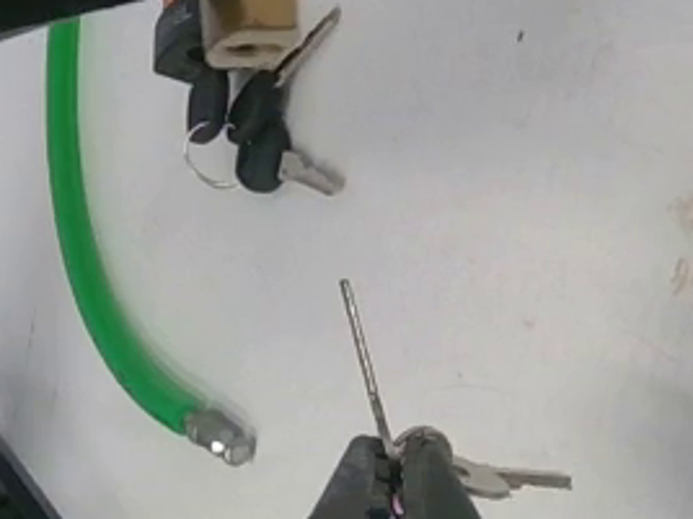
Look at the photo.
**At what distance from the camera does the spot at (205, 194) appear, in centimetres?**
Close to 35.3 centimetres.

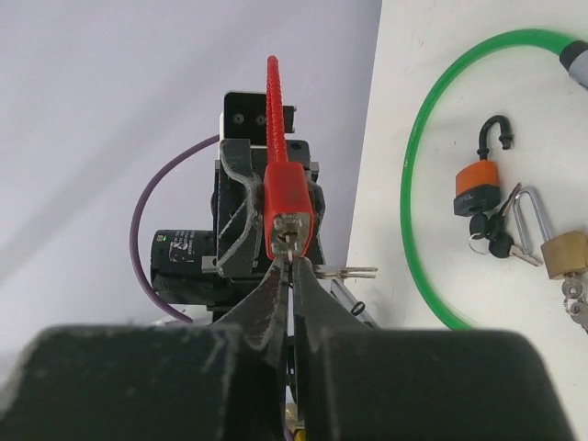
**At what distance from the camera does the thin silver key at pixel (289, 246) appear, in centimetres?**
Close to 14.7 centimetres.

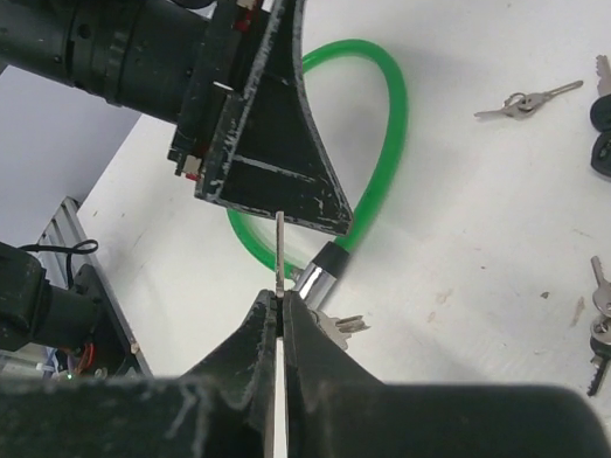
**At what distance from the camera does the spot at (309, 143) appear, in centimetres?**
Close to 22.2 centimetres.

